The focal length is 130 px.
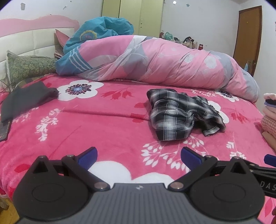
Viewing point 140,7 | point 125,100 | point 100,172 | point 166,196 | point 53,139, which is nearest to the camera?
point 166,196

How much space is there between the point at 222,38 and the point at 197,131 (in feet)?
8.218

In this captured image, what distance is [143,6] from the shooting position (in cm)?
167.8

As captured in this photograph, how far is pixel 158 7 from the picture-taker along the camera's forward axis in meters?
1.650

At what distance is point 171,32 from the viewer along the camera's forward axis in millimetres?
1982

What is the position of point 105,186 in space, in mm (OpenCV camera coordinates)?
(-18, 37, 61)

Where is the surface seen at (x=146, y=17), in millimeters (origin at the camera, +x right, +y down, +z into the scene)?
(111, -1720, 1793)

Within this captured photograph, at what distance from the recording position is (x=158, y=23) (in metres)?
1.822

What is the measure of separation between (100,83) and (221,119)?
1.953 ft

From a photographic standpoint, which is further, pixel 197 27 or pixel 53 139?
pixel 197 27

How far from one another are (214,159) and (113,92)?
21.67 inches

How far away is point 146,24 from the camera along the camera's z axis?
1.866m

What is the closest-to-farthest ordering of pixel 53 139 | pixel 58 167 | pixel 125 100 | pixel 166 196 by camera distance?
pixel 166 196
pixel 58 167
pixel 53 139
pixel 125 100

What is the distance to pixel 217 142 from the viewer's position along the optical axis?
36.3 cm

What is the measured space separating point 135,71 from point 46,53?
936mm

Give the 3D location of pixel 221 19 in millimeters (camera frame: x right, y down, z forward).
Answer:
(1555, -1845, 1585)

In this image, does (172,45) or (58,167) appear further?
(172,45)

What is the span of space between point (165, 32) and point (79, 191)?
2.559 metres

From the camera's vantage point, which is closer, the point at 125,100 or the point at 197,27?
the point at 125,100

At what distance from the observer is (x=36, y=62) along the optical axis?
0.625 m

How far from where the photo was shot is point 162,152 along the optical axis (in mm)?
317

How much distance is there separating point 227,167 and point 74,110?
46.8 centimetres

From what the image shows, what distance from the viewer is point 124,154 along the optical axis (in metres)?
0.300
